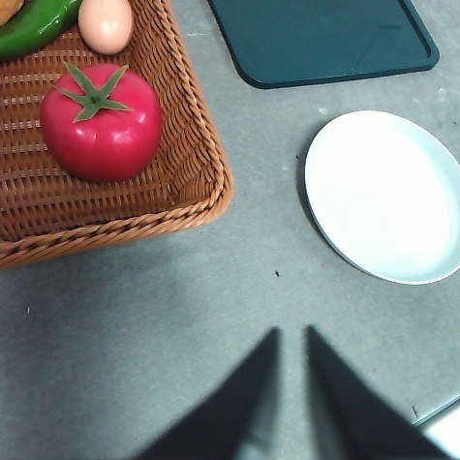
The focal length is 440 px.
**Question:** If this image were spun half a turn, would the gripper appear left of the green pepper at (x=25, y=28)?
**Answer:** yes

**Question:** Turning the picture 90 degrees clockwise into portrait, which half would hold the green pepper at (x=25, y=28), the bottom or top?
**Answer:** top

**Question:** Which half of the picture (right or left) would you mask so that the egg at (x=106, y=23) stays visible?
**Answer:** right

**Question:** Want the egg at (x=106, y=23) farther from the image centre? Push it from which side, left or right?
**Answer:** right

